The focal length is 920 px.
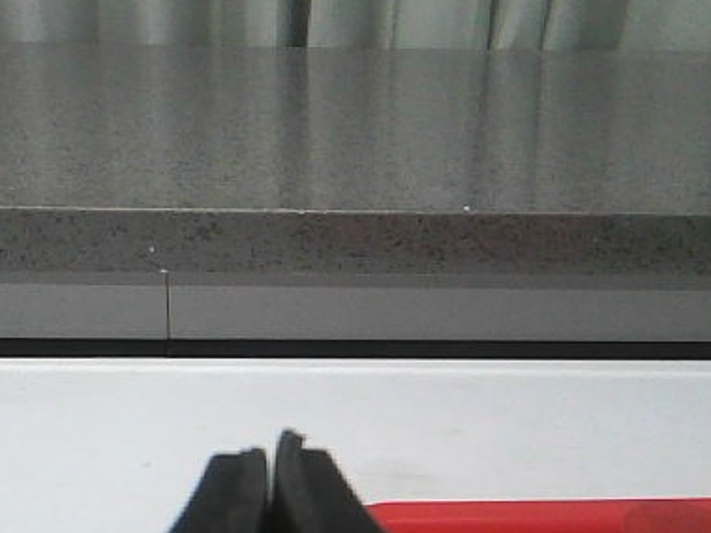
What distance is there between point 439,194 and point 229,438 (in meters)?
0.20

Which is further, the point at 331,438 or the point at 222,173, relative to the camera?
the point at 222,173

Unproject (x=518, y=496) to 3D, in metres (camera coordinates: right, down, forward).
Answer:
(0.078, 0.111, 0.451)

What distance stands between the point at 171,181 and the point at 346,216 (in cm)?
12.0

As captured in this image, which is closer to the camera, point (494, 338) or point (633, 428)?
point (633, 428)

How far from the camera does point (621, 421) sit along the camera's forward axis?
1.714ft

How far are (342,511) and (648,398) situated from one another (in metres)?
0.48

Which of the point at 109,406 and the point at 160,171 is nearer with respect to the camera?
the point at 109,406

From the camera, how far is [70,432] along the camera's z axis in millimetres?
475

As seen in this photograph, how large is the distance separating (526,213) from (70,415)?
0.28m

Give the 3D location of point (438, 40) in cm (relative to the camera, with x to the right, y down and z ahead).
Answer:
(8.9, -24.8, 103.7)

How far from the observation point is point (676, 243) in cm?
55.9

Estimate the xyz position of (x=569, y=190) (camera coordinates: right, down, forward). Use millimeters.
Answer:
(131, -47, 589)

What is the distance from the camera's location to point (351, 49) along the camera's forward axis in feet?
3.45

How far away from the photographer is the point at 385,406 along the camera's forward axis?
523mm

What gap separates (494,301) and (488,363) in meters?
0.04

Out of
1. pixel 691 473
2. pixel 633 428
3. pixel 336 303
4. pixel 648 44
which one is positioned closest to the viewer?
pixel 691 473

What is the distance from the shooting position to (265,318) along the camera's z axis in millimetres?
565

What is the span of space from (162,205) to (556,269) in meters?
0.23

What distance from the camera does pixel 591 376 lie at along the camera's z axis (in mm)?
569

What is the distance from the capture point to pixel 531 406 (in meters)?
0.53

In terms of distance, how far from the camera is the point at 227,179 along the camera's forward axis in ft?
1.91

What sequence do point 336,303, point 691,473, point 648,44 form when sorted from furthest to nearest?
point 648,44 → point 336,303 → point 691,473
